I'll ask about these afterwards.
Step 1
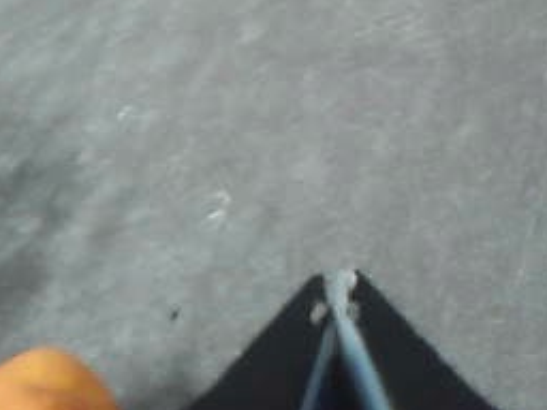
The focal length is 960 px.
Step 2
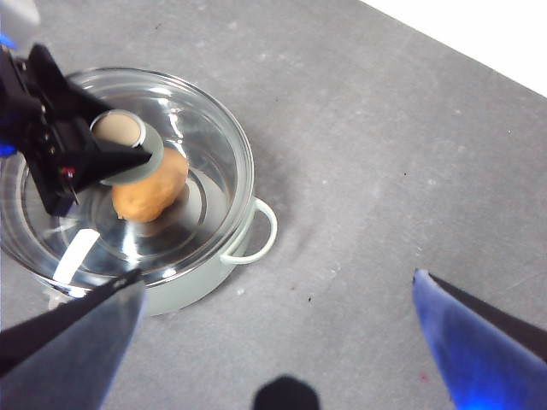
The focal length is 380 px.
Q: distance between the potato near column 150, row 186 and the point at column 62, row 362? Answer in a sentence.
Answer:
A string stretched from the potato near column 150, row 186 to the point at column 62, row 362 would measure 33.6 cm.
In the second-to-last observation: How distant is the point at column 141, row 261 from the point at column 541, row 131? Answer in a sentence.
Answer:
The distance separating the point at column 541, row 131 and the point at column 141, row 261 is roughly 16.2 cm.
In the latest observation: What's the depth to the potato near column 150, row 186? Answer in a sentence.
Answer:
Looking through the camera, the potato near column 150, row 186 is about 40.6 cm away.
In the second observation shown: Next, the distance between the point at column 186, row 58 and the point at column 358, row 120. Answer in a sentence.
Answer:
The distance from the point at column 186, row 58 to the point at column 358, row 120 is 28.6 cm.
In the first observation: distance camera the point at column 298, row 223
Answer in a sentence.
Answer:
The point at column 298, row 223 is at a depth of 35.1 cm.
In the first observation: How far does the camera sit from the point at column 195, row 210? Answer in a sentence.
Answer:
In camera coordinates, the point at column 195, row 210 has a depth of 39.1 cm.
